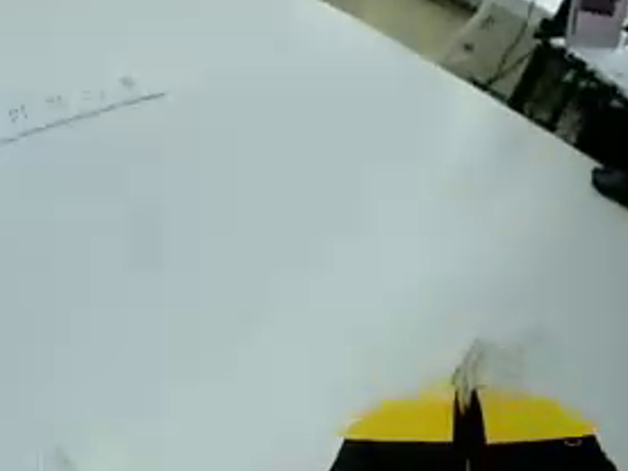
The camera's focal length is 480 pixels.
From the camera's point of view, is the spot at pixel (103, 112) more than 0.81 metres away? No
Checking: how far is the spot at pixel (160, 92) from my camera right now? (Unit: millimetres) 467 millimetres
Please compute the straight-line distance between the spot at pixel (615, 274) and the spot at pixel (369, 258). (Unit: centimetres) 26.2 centimetres
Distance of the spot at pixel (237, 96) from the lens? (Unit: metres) 0.499 metres
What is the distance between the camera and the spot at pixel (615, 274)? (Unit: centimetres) 41.8 centimetres
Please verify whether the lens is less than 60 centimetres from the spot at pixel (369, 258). Yes
